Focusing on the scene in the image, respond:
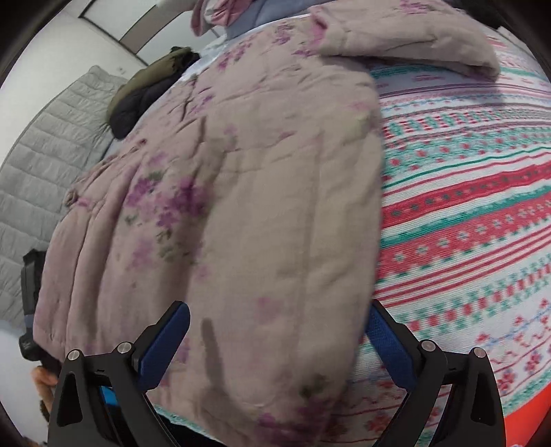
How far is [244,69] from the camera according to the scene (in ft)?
0.728

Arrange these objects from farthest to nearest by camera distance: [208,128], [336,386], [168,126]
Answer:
[168,126] → [208,128] → [336,386]

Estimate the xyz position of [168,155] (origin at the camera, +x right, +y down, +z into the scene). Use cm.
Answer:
(-9.3, -7.2, 15.6)

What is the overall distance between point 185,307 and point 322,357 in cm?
7.4

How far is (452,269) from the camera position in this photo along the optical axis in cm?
9.0

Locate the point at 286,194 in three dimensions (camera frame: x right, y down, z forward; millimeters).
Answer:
(6, -26, 121)

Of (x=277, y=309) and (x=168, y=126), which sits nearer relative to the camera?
(x=277, y=309)

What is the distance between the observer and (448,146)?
0.356 ft

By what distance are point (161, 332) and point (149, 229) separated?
0.085 m

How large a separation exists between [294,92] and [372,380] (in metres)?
0.209

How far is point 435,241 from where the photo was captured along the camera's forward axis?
0.101 meters

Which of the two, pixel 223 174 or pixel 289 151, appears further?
pixel 223 174

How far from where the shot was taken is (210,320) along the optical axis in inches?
4.61

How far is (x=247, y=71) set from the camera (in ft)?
0.701

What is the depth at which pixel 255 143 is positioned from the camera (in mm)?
151

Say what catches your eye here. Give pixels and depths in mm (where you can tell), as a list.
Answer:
- pink quilted coat [240, 171]: 150 mm
- grey quilted headboard [41, 171]

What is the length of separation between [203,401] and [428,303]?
0.146 metres

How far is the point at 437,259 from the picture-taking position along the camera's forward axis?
9.7cm
